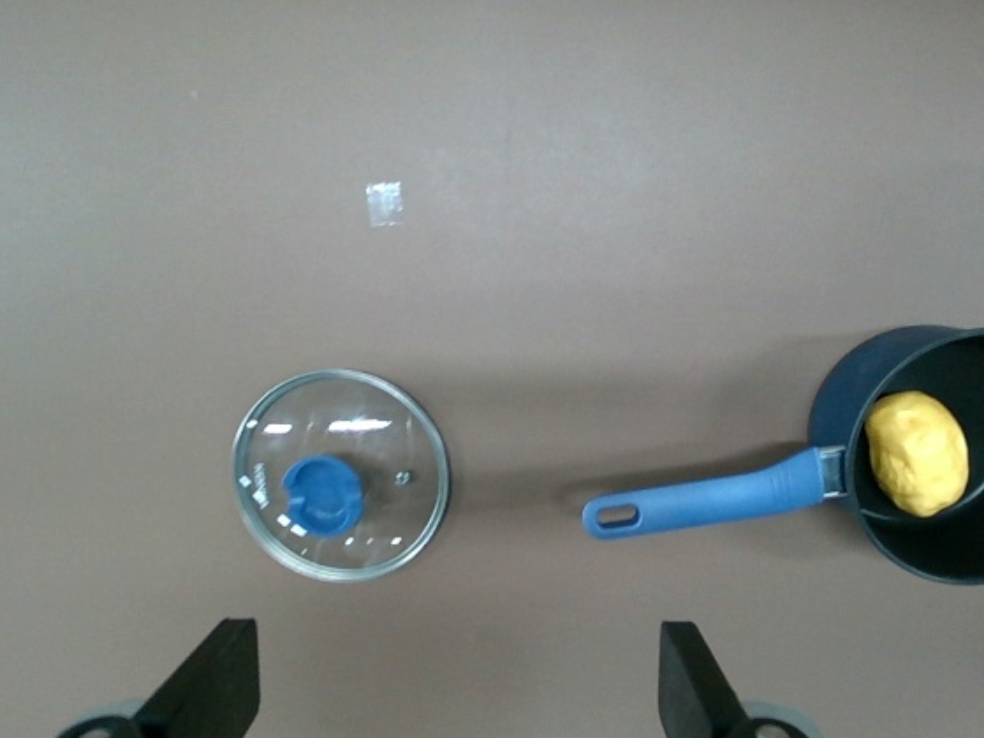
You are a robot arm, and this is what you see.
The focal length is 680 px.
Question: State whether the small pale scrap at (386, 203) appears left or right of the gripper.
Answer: Left

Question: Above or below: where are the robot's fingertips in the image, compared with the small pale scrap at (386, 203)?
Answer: Below

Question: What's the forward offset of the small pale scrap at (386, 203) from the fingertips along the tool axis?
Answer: Around 13.9 inches

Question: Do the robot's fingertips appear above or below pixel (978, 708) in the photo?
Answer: Above

